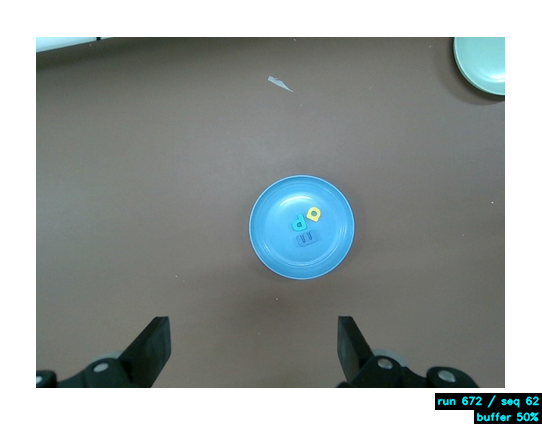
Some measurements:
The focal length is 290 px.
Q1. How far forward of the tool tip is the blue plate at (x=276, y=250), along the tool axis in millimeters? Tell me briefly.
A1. That'd be 384 mm.

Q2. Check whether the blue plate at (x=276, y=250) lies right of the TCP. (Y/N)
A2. Y

